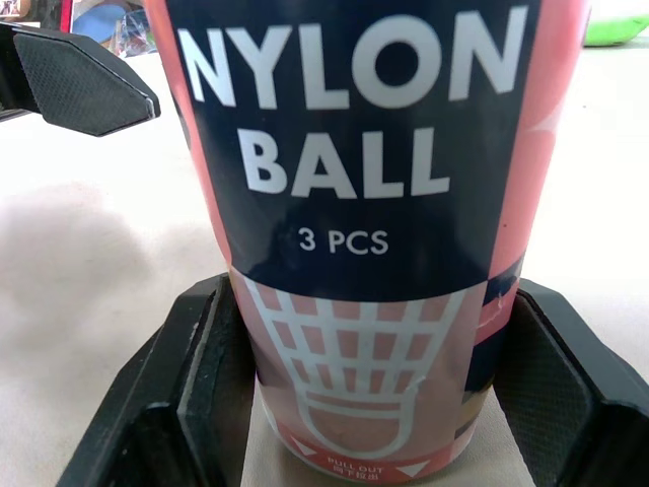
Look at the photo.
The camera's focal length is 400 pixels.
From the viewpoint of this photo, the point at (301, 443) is 7.9cm away.
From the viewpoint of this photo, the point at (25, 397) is 10.7cm away.
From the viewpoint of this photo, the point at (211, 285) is 7.6cm away.
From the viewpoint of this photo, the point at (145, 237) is 17.4cm away.
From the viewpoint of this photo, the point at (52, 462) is 9.0cm away.
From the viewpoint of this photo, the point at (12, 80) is 12.4cm away.
